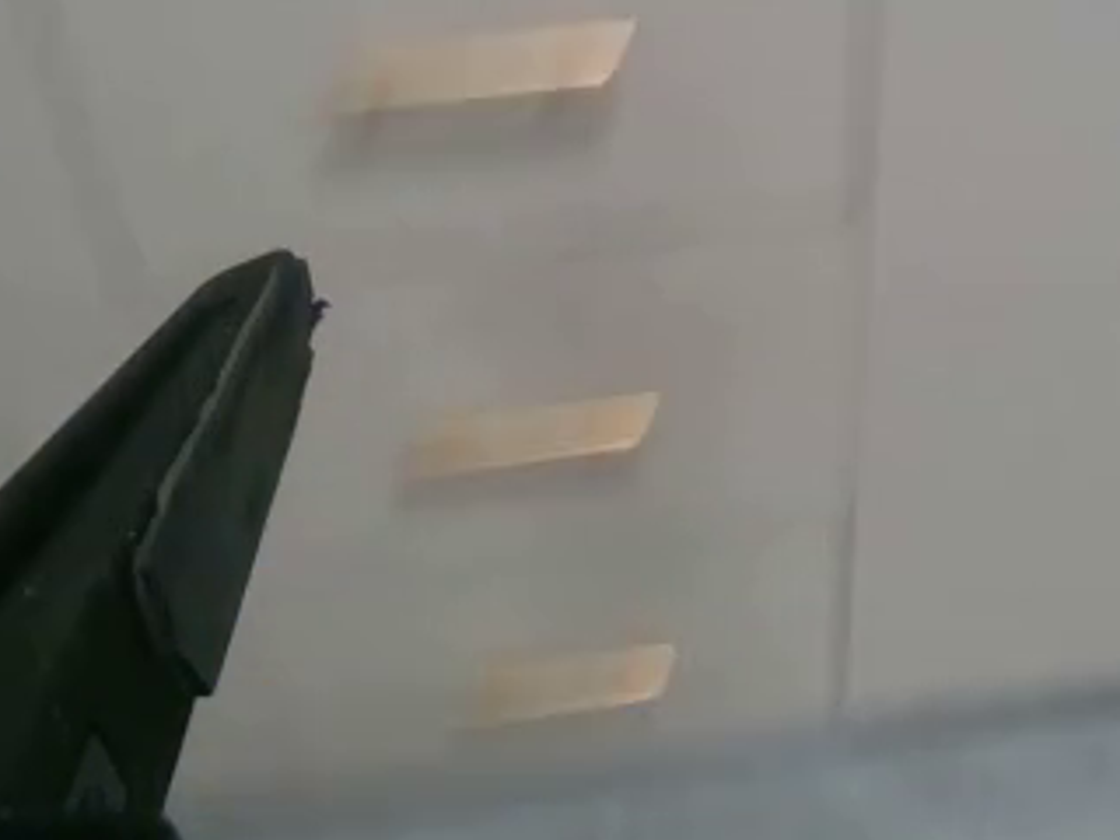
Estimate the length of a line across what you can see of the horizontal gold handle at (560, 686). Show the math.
True size: about 13.9 cm
Edges: (480, 698), (671, 670)
Apparent size = sqrt((671 - 480)^2 + (698 - 670)^2) = 193 px
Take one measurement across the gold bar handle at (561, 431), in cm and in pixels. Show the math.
True size: about 14.4 cm
Edges: (411, 451), (651, 420)
Apparent size = sqrt((651 - 411)^2 + (451 - 420)^2) = 242 px
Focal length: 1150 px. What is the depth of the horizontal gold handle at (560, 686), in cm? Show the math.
Distance = focal length * true size / apparent size = 1150 * 13.9 / 193 = 82.8 cm
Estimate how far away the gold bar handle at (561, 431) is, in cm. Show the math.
Distance = focal length * true size / apparent size = 1150 * 14.4 / 242 = 68.4 cm
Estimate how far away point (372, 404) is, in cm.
66.0
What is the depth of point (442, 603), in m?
0.760
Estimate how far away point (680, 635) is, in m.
0.806
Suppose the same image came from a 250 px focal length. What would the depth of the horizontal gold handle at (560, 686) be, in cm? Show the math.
Distance = focal length * true size / apparent size = 250 * 13.9 / 193 = 18.0 cm
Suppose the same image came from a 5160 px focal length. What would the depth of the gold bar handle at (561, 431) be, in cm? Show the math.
Distance = focal length * true size / apparent size = 5160 * 14.4 / 242 = 307.0 cm
